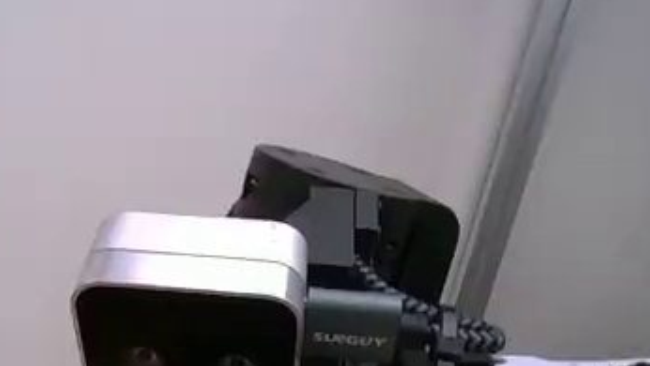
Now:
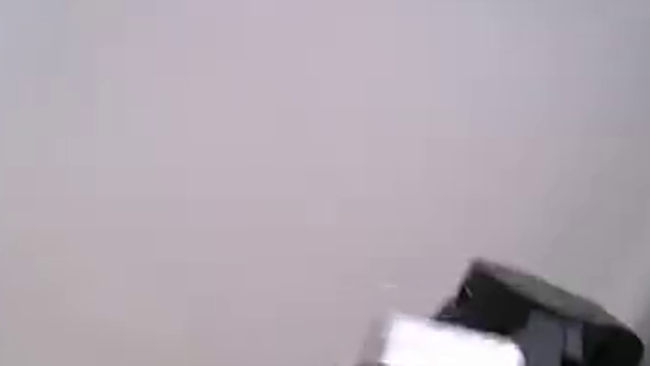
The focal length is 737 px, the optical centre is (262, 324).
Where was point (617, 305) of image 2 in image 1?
[448, 180]
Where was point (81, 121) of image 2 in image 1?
out of view
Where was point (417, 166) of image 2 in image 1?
[220, 81]
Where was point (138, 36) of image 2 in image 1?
out of view
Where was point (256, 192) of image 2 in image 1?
[59, 145]
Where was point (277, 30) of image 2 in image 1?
out of view
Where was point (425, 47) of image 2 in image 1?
out of view
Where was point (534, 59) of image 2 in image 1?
out of view
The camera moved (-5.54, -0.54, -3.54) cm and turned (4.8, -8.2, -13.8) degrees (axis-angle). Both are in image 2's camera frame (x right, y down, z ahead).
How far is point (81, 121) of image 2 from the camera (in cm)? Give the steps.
Same point in image 1: out of view, so can't triangulate
Depth by eye ≈ 91.0 cm
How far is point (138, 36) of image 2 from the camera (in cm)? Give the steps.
Same point in image 1: out of view, so can't triangulate
Depth by eye ≈ 87.2 cm
